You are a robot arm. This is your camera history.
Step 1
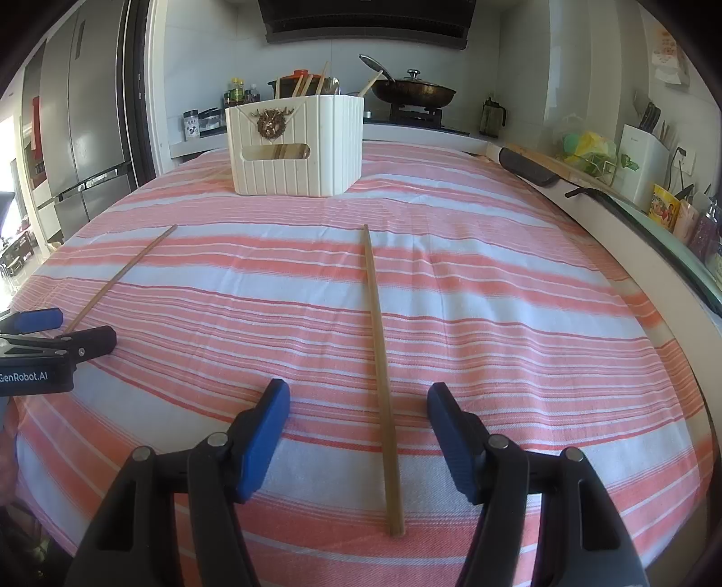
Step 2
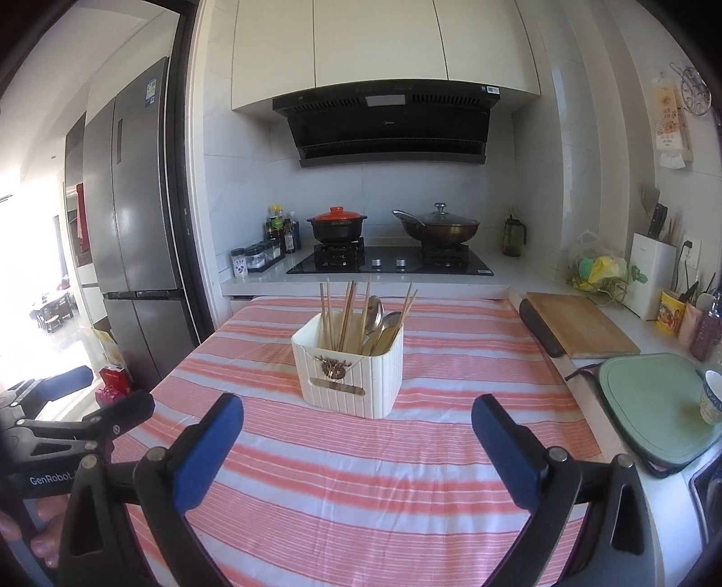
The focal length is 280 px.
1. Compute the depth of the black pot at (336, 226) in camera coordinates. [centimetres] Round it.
106 cm
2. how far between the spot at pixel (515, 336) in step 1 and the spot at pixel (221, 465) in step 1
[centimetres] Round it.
16 cm
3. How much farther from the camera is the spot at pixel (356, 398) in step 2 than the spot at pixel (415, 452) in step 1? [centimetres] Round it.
32 cm
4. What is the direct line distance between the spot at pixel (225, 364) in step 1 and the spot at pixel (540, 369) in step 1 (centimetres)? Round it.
17 cm
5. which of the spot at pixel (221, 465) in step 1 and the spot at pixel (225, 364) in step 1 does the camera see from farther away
The spot at pixel (225, 364) in step 1
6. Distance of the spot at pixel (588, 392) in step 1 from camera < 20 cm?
Yes
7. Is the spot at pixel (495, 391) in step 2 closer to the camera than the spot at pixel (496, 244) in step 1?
No
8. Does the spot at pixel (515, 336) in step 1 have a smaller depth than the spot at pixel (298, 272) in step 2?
Yes
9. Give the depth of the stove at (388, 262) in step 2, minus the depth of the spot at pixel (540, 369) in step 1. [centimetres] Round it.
92 cm
